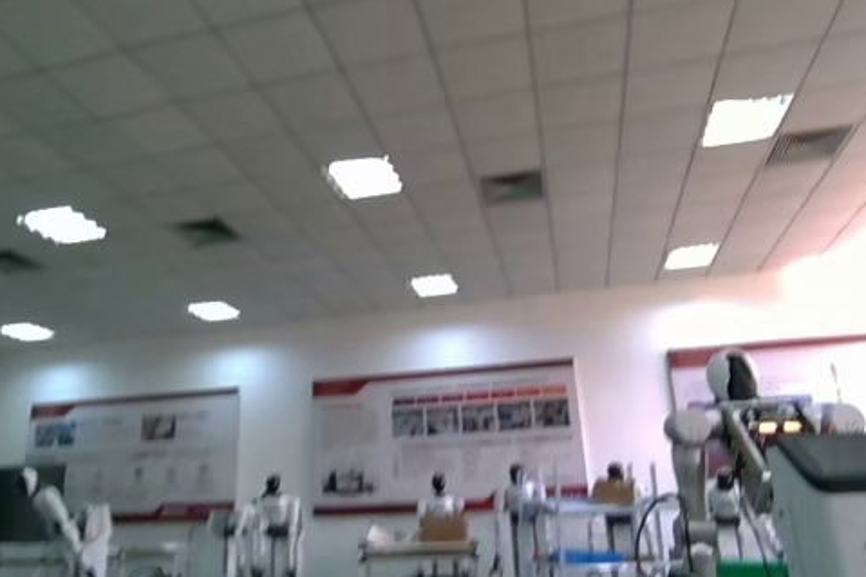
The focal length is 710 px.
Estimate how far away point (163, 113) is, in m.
2.447
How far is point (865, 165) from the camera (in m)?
2.799
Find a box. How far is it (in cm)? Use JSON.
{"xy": [436, 529], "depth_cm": 308.3}
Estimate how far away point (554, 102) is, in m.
2.420
